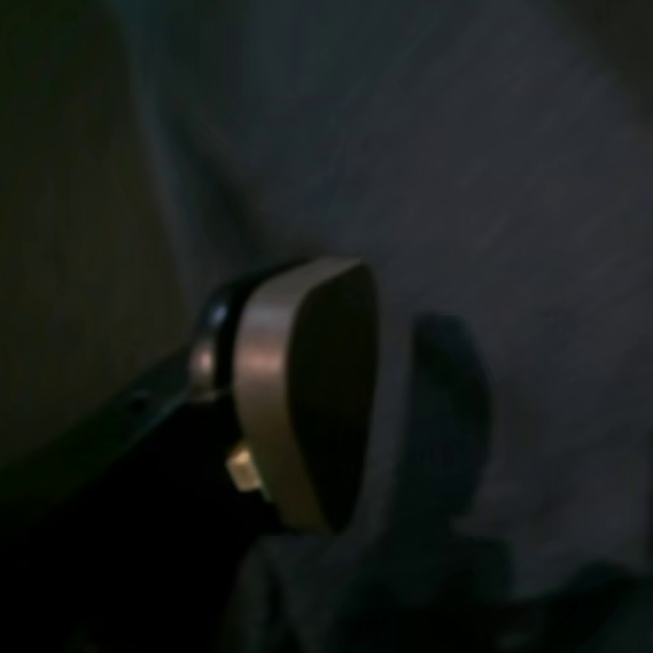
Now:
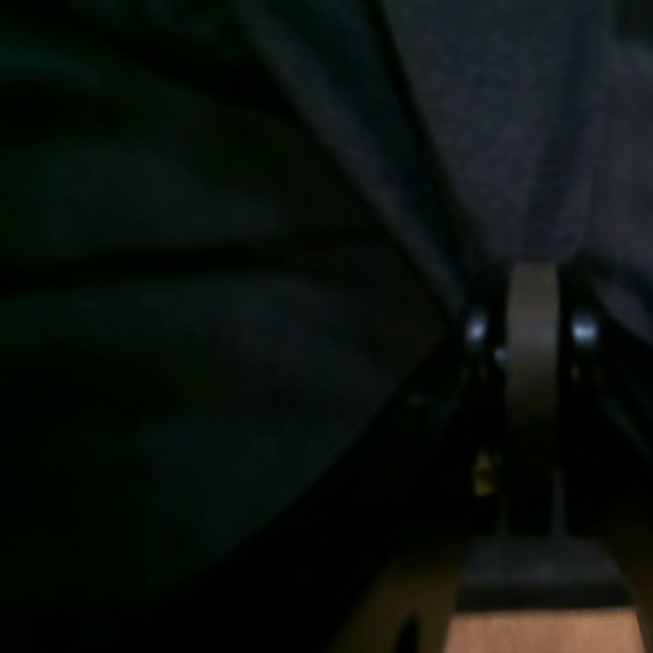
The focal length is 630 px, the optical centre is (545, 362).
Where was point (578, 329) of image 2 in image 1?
on the gripper
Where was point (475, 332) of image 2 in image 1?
on the gripper
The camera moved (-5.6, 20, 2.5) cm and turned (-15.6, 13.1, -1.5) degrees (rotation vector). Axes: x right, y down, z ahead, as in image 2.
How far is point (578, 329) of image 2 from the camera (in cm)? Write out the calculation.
Match in image 1: it moves with the camera, so can't triangulate
Depth ≈ 9.6 cm
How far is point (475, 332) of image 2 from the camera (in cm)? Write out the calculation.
Match in image 1: it moves with the camera, so can't triangulate
Depth ≈ 9.6 cm
